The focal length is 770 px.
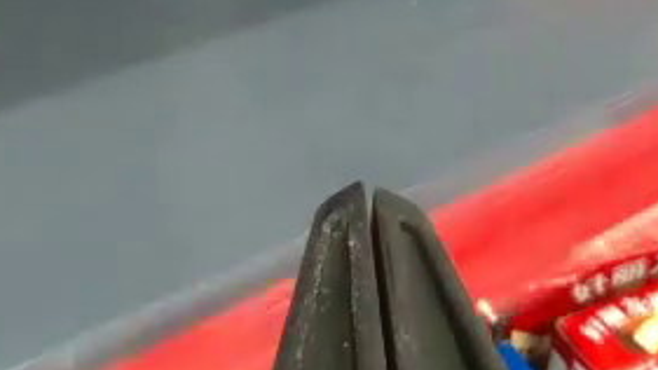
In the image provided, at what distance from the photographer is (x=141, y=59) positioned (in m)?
0.311

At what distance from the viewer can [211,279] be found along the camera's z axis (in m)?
0.223

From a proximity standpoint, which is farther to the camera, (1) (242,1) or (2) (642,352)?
(2) (642,352)

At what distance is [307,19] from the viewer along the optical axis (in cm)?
33.0

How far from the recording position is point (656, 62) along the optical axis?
300 millimetres

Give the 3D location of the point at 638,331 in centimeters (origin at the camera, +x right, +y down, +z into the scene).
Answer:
(22.9, 10.9, 58.0)

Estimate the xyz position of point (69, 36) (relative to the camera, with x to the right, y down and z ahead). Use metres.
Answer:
(-0.107, -0.061, 0.327)

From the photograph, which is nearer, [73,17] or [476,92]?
[476,92]

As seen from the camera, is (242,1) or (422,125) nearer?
(422,125)

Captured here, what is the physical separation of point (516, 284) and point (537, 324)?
1.232 ft

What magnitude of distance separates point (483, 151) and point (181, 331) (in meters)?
0.117

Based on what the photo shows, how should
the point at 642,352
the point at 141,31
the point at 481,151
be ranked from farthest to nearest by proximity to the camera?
1. the point at 642,352
2. the point at 141,31
3. the point at 481,151

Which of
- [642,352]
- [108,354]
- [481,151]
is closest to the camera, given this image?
[108,354]

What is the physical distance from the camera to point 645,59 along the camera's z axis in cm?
30.0

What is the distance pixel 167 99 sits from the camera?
0.291 metres

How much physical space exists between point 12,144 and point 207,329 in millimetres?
113

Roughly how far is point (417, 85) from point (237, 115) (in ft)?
0.219

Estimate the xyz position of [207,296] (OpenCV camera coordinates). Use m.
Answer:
(-0.034, 0.032, 0.219)

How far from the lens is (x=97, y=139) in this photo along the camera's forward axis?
0.902 feet

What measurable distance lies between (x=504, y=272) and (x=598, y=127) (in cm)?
6.2

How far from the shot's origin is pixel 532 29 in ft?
1.044

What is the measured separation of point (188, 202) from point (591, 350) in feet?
1.361

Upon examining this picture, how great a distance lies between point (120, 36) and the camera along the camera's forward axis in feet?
1.066
